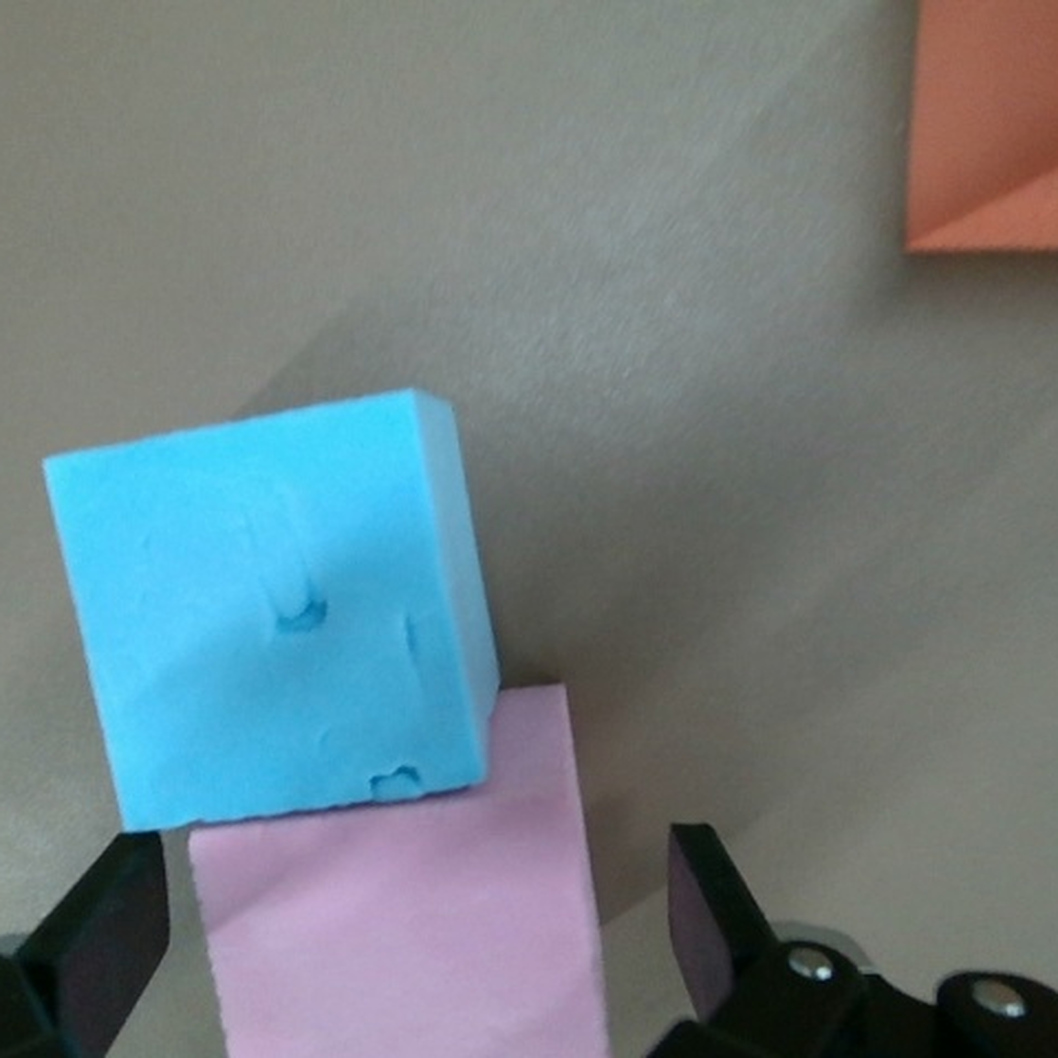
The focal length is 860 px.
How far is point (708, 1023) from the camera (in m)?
0.09
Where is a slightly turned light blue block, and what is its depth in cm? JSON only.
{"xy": [276, 583], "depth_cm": 13.3}
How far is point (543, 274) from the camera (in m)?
0.18
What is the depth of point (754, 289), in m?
0.18
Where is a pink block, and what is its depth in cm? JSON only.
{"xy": [417, 926], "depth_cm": 13.5}
